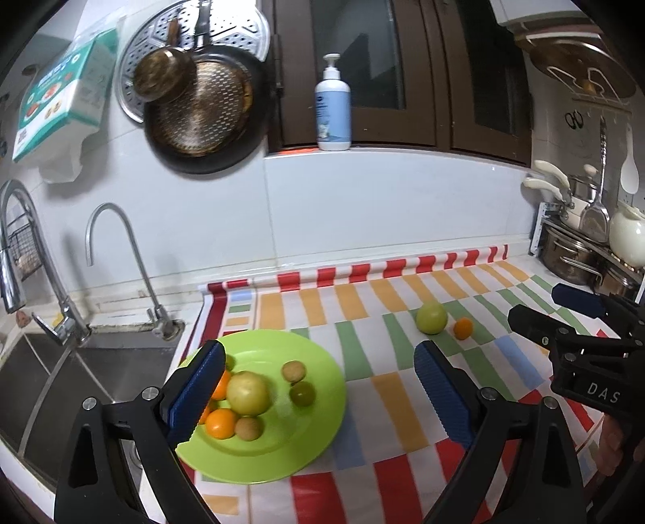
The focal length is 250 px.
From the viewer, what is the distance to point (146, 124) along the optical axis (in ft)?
0.89

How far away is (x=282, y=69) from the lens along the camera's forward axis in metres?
0.35

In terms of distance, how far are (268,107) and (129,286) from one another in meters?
0.46

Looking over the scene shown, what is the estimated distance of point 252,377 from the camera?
0.24 m

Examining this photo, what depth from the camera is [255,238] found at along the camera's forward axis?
1.432ft

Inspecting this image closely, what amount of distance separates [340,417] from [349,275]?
0.966 ft

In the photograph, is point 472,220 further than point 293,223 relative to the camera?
Yes

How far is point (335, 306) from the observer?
41.9cm

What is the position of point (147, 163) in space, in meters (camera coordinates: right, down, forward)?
(-0.304, -0.195, 0.329)

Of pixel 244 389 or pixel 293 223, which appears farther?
pixel 293 223

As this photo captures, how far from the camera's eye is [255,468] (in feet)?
0.57

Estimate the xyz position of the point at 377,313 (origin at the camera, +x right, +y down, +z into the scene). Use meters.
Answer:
(0.095, 0.064, 0.395)

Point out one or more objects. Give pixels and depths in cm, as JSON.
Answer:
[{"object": "large yellow-green round fruit", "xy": [247, 393], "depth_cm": 22.3}, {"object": "small brown fruit", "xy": [292, 370], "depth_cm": 27.3}]

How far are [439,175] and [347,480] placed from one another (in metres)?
0.51

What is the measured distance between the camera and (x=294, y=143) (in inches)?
16.83

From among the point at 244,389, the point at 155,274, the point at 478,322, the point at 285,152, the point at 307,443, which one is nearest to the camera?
the point at 307,443

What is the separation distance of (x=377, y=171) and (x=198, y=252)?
36.3cm

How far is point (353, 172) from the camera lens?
405 mm
